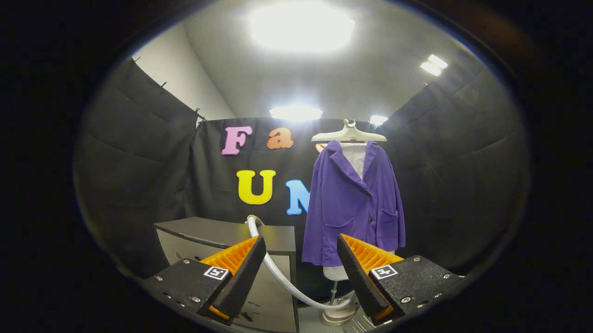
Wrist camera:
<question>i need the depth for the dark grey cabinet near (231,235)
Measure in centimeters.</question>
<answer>Approximately 45.5 cm.</answer>
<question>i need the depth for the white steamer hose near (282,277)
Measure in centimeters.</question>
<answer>Approximately 31.4 cm.</answer>
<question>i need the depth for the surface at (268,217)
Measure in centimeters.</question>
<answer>Approximately 114.5 cm.</answer>
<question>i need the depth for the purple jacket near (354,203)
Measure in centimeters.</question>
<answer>Approximately 60.9 cm.</answer>
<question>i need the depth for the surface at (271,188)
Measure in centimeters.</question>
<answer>Approximately 123.1 cm.</answer>
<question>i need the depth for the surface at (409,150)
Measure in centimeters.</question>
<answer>Approximately 100.1 cm.</answer>
